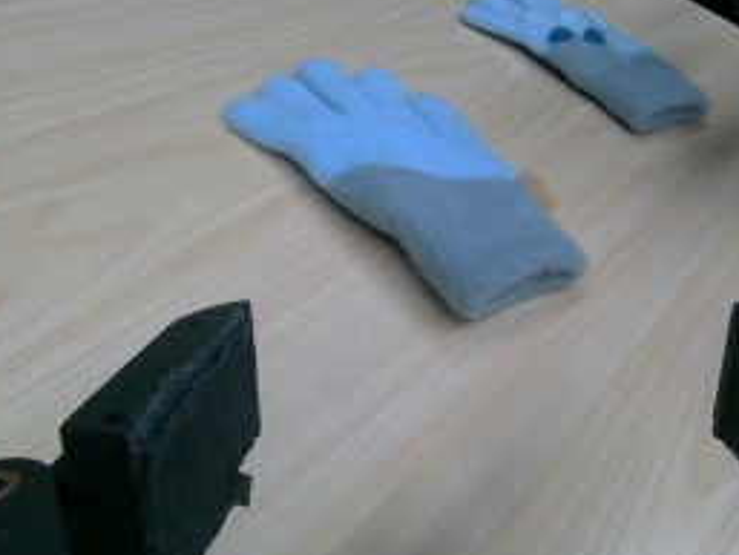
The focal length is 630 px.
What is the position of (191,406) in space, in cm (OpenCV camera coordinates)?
(-2.0, 1.5, 7.3)

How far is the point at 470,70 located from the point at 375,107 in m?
0.073

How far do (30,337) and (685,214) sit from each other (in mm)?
234

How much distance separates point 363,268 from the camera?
0.643ft

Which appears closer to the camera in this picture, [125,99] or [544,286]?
[544,286]

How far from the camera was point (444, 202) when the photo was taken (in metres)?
0.198

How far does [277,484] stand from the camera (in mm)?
147

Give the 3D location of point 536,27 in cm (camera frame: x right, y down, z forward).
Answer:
(8.4, -12.6, 31.1)

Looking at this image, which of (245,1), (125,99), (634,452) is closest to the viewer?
(634,452)

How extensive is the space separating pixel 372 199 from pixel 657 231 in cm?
11.8

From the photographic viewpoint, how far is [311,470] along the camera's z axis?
0.492 feet

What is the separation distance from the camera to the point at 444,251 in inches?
7.17

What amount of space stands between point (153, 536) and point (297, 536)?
0.264 feet

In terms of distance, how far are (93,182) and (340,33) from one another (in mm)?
141

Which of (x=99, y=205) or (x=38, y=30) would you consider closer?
(x=99, y=205)

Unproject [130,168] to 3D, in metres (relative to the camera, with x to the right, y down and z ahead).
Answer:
(-0.075, -0.035, 0.208)

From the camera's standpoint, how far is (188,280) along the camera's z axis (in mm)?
182

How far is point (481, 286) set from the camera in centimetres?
17.7

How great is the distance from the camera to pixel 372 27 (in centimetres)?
30.0

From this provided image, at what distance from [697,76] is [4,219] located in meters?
0.337

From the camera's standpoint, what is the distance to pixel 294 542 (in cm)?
13.8

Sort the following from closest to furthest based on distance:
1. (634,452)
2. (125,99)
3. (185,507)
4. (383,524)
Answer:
(185,507)
(383,524)
(634,452)
(125,99)

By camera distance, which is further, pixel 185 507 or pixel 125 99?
pixel 125 99
